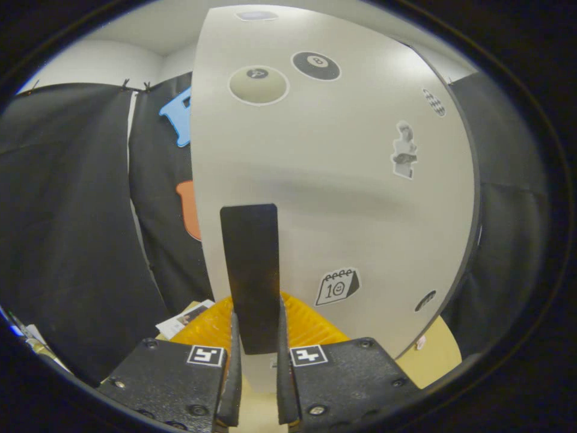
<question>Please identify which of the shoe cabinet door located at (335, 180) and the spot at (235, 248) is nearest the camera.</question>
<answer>the spot at (235, 248)</answer>
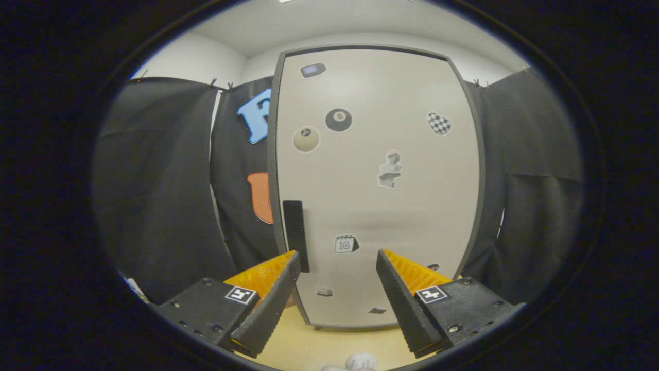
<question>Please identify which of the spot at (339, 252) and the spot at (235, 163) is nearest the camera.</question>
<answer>the spot at (339, 252)</answer>
